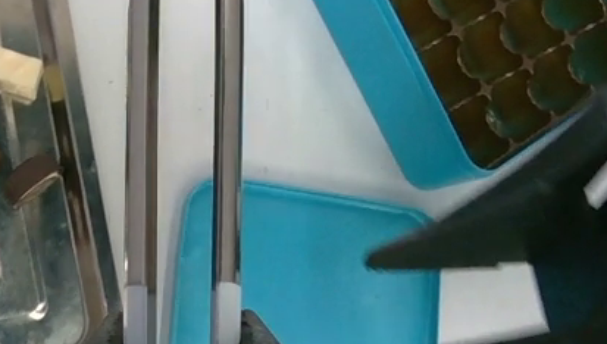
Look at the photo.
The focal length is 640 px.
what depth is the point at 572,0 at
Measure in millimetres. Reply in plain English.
The point at 572,0 is at a depth of 508 mm.

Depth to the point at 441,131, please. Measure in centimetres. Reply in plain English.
From the viewpoint of this photo, the point at 441,131 is 42.2 cm away.

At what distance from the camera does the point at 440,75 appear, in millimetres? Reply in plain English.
The distance from the camera to the point at 440,75 is 442 mm.

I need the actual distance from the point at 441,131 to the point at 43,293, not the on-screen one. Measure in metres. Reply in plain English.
distance from the point at 441,131 to the point at 43,293 is roughly 0.262 m

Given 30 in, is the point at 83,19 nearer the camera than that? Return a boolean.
True

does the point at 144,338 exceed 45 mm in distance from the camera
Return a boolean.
True

